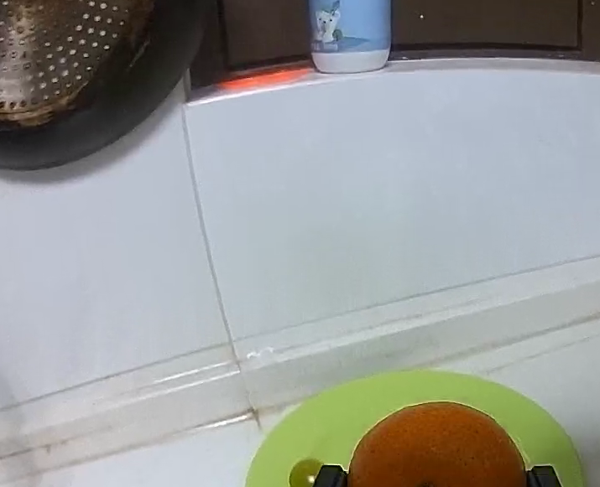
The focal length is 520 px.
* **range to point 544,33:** 43 cm
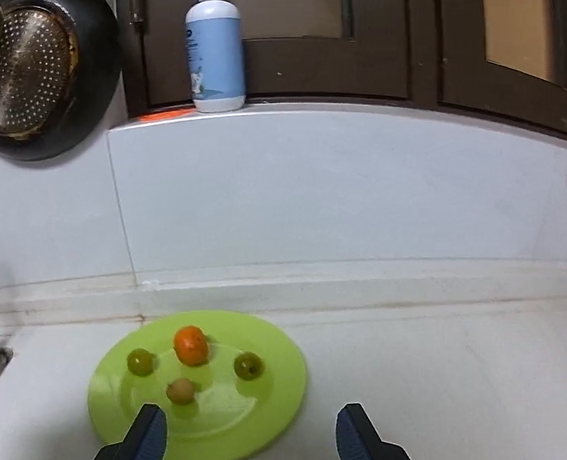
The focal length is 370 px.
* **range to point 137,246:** 43 cm
